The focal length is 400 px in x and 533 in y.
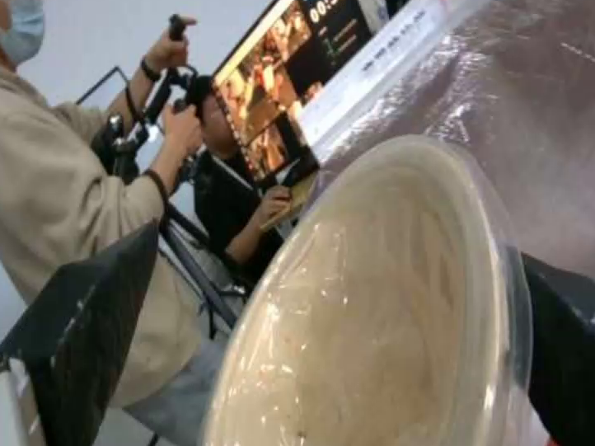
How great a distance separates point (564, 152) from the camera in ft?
1.013

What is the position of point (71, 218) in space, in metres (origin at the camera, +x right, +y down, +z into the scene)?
(-0.481, -0.007, 0.830)

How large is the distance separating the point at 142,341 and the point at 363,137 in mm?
789

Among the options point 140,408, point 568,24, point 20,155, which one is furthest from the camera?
point 140,408

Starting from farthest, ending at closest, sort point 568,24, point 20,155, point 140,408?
point 140,408 > point 20,155 > point 568,24

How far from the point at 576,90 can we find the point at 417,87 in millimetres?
106

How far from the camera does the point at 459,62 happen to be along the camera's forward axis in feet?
1.003

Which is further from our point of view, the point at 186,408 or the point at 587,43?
the point at 186,408

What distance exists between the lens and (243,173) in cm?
171.9

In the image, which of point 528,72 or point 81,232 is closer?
point 528,72

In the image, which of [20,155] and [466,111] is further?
[20,155]

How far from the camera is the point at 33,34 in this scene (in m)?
0.858

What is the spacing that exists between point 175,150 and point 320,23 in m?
0.512

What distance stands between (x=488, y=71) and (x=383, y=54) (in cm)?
7.6

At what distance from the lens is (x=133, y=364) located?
0.924 meters

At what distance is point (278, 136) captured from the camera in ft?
5.023

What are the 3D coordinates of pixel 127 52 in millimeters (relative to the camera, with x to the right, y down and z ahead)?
(-1162, -874, 2721)

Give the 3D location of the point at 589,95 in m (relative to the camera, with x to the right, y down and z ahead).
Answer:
(0.202, -0.066, 0.288)

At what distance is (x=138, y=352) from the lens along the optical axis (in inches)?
36.59

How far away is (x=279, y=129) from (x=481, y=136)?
1.243m

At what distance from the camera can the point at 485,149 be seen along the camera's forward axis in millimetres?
322

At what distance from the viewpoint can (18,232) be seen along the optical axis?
79.4 centimetres

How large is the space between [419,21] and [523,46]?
0.235 ft
